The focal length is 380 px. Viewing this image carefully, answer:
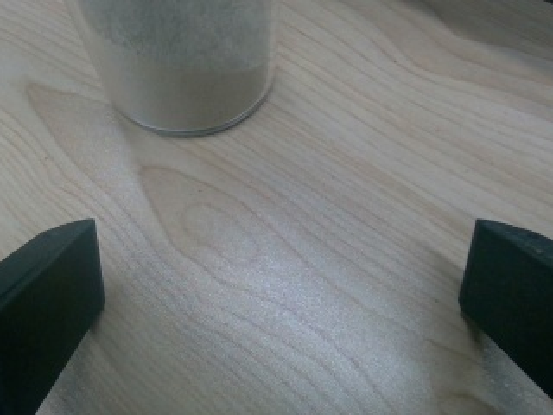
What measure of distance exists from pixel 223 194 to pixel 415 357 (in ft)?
0.21

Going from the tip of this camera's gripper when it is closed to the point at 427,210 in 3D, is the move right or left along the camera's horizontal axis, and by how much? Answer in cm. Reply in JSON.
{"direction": "right", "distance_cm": 4.1}

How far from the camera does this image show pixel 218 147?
11.3 centimetres

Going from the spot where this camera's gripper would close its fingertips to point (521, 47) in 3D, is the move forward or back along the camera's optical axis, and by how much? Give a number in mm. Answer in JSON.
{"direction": "forward", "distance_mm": 24}

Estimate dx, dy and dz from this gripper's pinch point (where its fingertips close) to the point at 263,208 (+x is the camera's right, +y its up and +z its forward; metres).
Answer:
(-0.004, 0.008, -0.008)

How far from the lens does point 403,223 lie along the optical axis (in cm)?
10.4

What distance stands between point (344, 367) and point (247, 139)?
6.8cm

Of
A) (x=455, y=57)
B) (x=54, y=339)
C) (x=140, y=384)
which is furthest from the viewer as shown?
(x=455, y=57)

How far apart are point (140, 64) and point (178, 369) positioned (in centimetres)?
7.5

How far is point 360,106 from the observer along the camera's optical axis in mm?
120

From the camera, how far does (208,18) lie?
85 mm

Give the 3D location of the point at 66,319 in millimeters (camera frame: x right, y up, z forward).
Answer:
(-39, -21, 67)

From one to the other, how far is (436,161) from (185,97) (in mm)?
74

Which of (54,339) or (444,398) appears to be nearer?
(54,339)

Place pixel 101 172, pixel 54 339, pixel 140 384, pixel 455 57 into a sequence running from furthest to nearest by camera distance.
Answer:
pixel 455 57, pixel 101 172, pixel 140 384, pixel 54 339

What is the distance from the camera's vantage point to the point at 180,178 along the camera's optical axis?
108 mm

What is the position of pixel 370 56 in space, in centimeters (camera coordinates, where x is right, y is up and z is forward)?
(3.2, 5.2, 13.1)

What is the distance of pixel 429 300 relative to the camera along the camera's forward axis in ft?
0.32

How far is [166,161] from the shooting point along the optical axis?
0.360 ft

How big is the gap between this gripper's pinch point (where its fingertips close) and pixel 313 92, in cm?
4.8

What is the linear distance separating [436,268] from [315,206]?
35mm

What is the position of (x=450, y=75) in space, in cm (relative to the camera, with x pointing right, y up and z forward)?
(5.7, 4.4, 12.9)

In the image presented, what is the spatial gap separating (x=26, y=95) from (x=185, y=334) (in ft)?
0.31

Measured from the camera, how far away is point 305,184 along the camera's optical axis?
108mm

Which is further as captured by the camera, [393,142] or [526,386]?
[393,142]

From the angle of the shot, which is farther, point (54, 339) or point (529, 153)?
point (529, 153)

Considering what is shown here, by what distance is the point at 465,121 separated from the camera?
0.12m
